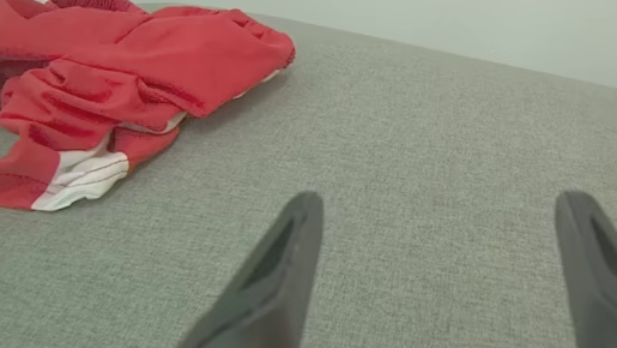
The range offset of point (370, 51) beyond point (307, 172) is 0.162 m.
In camera coordinates, point (370, 231) has a depth of 0.273 m.
Comparing how far point (35, 340) and point (77, 37) are from the camera, the nearer is point (35, 340).
